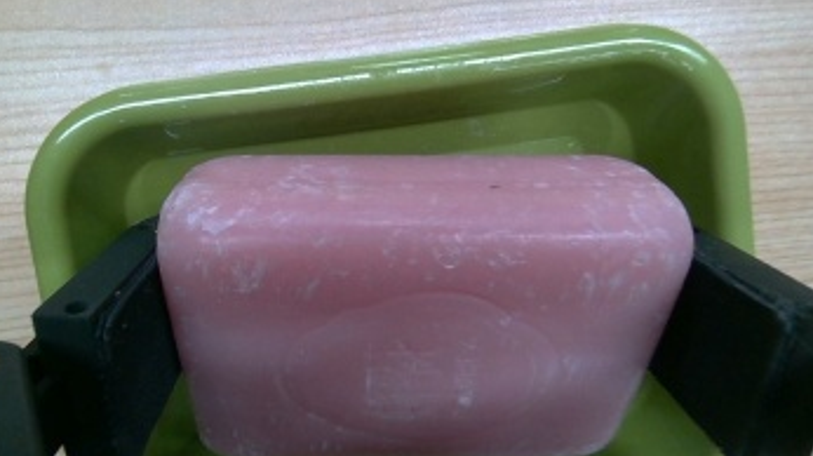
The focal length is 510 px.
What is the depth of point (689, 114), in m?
0.096
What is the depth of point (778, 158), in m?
0.128
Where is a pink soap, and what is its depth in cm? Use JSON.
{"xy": [421, 299], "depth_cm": 7.2}
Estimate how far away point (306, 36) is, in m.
0.121
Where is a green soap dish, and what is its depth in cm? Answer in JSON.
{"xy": [605, 90], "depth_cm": 10.5}
